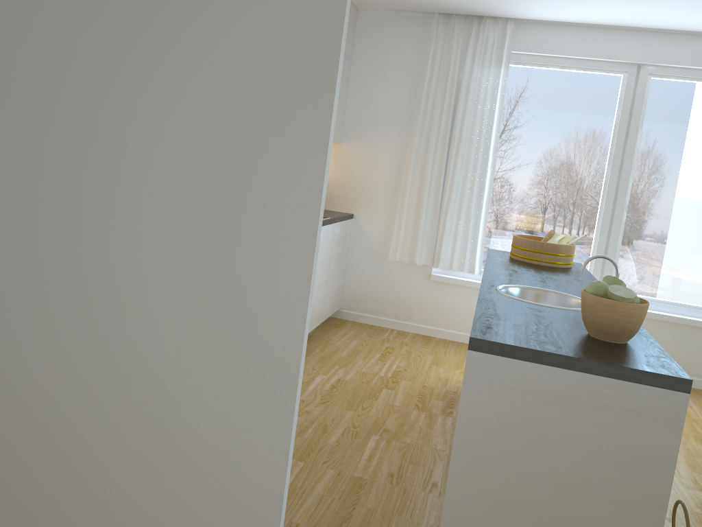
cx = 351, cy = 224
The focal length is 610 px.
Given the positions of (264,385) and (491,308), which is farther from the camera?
(491,308)

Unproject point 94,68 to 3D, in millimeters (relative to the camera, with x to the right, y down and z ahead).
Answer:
(-424, -259, 1004)

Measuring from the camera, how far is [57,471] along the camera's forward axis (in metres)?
1.08

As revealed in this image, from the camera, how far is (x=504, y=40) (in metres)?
4.90

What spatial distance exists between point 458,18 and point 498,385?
154 inches

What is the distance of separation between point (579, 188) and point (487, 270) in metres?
2.29

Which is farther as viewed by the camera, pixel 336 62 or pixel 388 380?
pixel 388 380

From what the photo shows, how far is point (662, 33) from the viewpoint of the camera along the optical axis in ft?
15.3

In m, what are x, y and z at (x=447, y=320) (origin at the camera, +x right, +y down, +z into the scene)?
(0.83, 0.82, 5.23)

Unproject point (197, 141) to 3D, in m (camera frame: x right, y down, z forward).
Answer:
(-0.24, -0.13, 0.97)

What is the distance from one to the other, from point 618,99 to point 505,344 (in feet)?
12.4

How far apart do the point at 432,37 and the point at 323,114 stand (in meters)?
4.39

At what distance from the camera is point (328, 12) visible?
2.96ft

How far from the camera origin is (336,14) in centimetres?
90

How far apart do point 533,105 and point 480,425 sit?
378cm

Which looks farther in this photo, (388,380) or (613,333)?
(388,380)

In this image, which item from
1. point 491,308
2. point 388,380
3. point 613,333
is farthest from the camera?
point 388,380

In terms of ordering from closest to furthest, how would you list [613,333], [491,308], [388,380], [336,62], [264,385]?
[336,62], [264,385], [613,333], [491,308], [388,380]

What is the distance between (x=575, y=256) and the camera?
5.03m

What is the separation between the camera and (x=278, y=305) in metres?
0.96

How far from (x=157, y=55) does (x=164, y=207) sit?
24 cm

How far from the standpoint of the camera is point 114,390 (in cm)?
104

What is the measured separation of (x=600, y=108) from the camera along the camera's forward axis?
490cm
